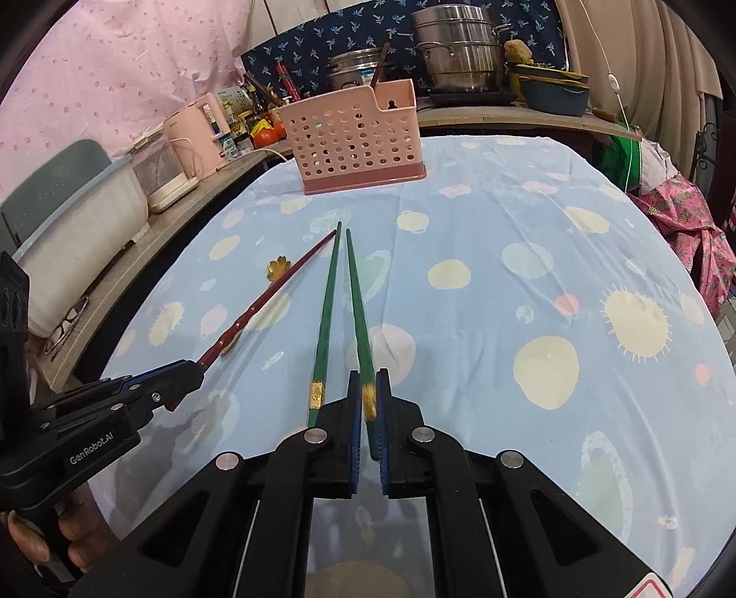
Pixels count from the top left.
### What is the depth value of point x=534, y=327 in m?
0.163

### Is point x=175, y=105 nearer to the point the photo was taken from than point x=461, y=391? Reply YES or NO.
NO

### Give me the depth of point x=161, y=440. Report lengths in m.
0.163

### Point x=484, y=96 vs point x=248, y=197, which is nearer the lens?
point x=248, y=197

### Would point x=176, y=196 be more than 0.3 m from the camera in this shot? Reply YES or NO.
YES

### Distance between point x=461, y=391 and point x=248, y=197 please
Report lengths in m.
0.487

